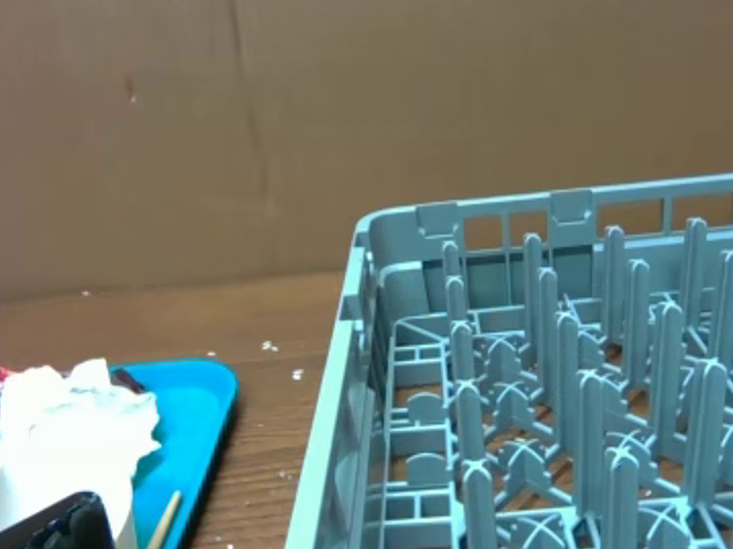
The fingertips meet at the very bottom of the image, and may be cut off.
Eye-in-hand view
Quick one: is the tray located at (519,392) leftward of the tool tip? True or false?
false

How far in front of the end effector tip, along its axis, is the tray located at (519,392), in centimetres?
Projected onto the approach axis, the distance from the fingertips to the tray located at (519,392) comes to 25.0 cm.

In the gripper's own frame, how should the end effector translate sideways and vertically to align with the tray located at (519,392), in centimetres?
Aligning the claw with the tray located at (519,392) in the gripper's frame takes 5.2 cm to the right and 14.1 cm down.

